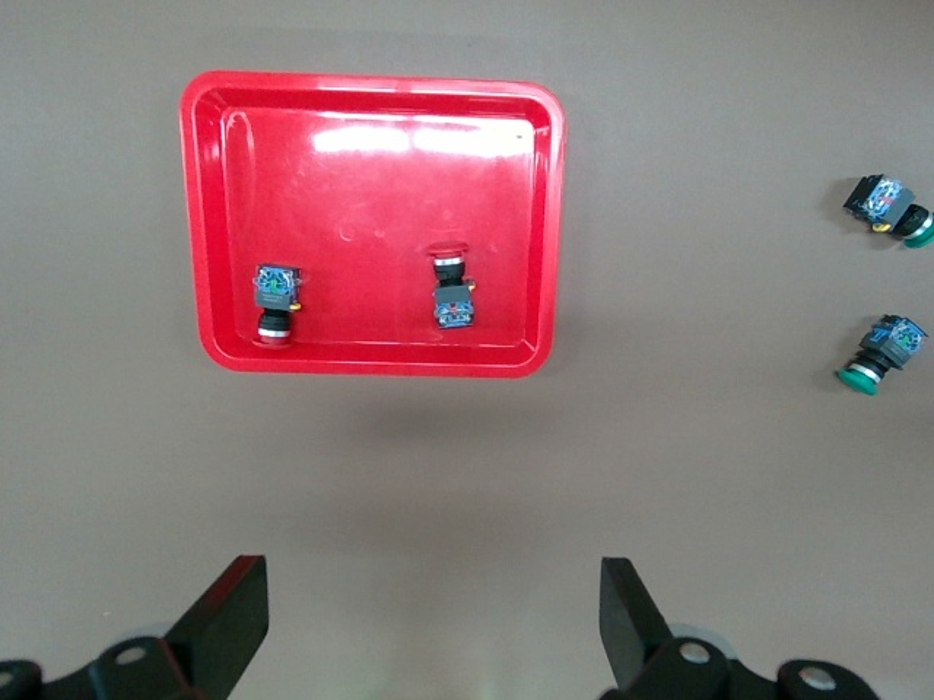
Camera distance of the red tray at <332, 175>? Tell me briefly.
Maybe 52 cm.
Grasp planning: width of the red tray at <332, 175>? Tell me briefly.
Something like 33 cm.
